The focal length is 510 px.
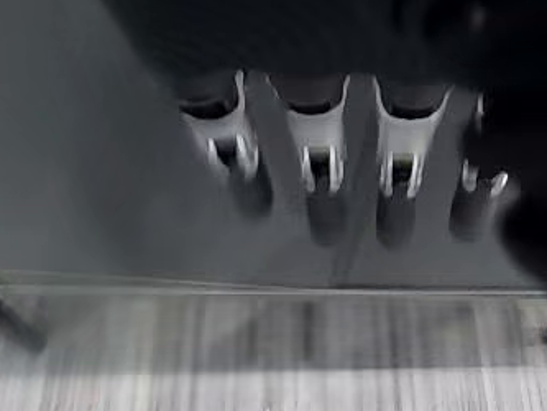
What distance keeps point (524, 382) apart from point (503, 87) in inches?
26.76

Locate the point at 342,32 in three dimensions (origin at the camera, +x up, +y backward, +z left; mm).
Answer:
(23, -75, -10)

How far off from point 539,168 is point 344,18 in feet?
0.108

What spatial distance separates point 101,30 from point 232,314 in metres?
0.445

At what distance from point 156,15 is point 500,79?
49 mm

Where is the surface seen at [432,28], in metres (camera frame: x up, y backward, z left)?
(0.021, -0.066, -0.020)

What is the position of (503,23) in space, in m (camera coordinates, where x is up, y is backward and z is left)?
(0.020, -0.059, -0.026)

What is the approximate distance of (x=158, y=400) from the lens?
0.607 meters

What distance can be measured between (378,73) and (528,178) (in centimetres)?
2.6

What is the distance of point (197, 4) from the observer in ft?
0.272

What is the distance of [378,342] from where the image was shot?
0.650m

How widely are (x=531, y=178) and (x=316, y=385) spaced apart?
0.595 m

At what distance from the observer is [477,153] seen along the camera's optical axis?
0.244 feet

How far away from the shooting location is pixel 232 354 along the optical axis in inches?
25.27

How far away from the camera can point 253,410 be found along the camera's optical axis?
60.0cm

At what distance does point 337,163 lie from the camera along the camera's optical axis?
140 mm

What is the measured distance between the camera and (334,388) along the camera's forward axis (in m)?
0.614

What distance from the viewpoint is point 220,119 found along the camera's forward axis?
135 mm
